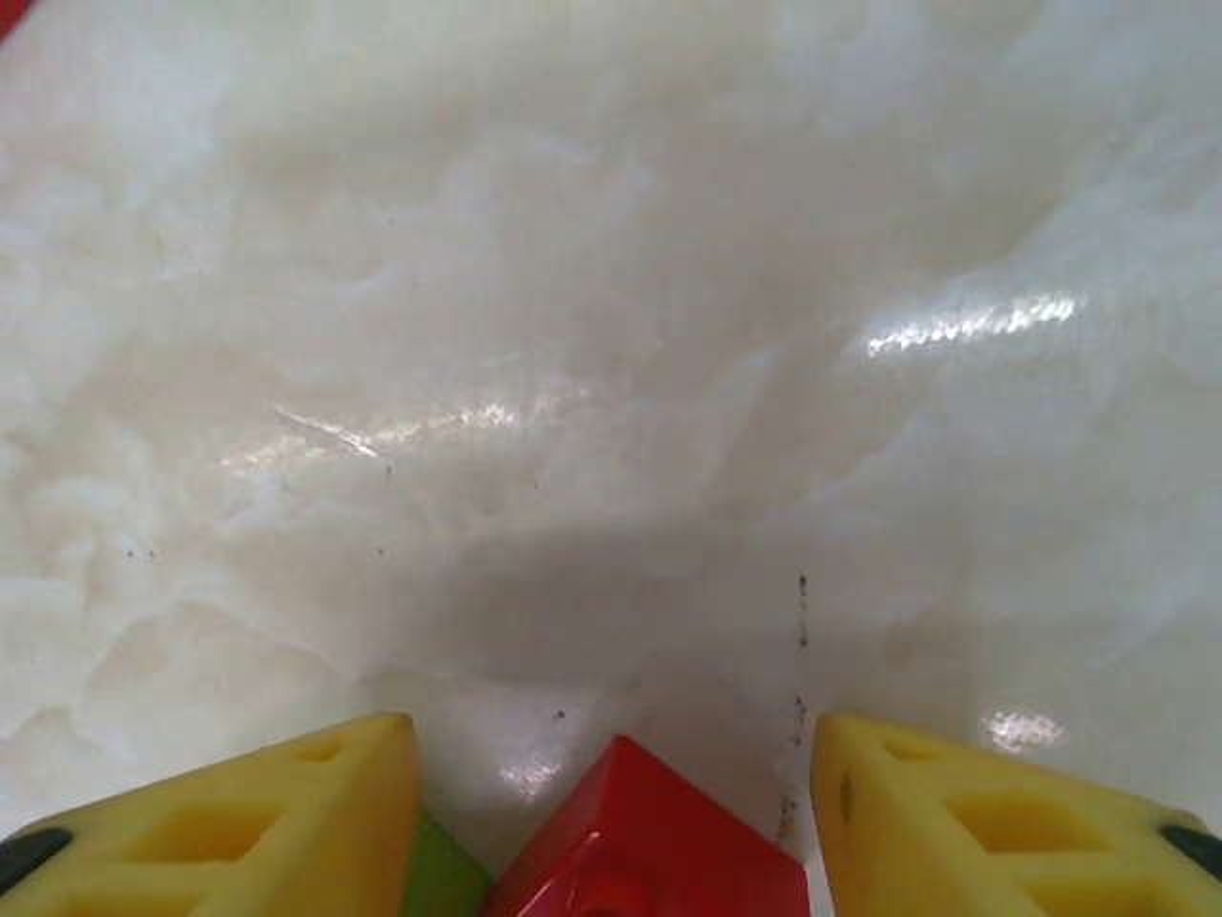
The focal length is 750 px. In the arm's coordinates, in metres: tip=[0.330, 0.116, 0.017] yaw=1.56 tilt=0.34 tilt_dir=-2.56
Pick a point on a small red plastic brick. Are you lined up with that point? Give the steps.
Small red plastic brick: pixel (638, 845)
Spot straight below the gripper: (616, 750)
Offset right in the picture ≈ 0.005 m
Offset up in the picture ≈ -0.004 m
Picture right, in the arm's axes = (cos(yaw), sin(yaw)) = (cos(1.56), sin(1.56)) = (0.011, 1.000)
Picture up, in the arm's axes = (-sin(yaw), cos(yaw)) = (-1.000, 0.011)
Move = offset right × picture right + offset up × picture up = 0.005 × (0.011, 1.000) + (-0.004) × (-1.000, 0.011) = (0.004, 0.005) m
Target = tip + move = (0.330, 0.116) + (0.004, 0.005) = (0.334, 0.121) m
Distance to move = √(0.004² + 0.005²) = 0.006 m
Lined up (within 0.02 m)? 0.006 < 0.02, so yes
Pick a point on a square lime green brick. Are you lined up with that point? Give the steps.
Square lime green brick: pixel (447, 883)
Spot straight below the gripper: (616, 750)
Offset right in the picture ≈ -0.025 m
Offset up in the picture ≈ -0.025 m
Picture right, in the arm's axes = (cos(yaw), sin(yaw)) = (cos(1.56), sin(1.56)) = (0.011, 1.000)
Picture up, in the arm's axes = (-sin(yaw), cos(yaw)) = (-1.000, 0.011)
Move = offset right × picture right + offset up × picture up = -0.025 × (0.011, 1.000) + (-0.025) × (-1.000, 0.011) = (0.025, -0.025) m
Target = tip + move = (0.330, 0.116) + (0.025, -0.025) = (0.355, 0.091) m
Distance to move = √(0.025² + (-0.025)²) = 0.035 m
Lined up (within 0.02 m)? 0.035 ≥ 0.02, so no
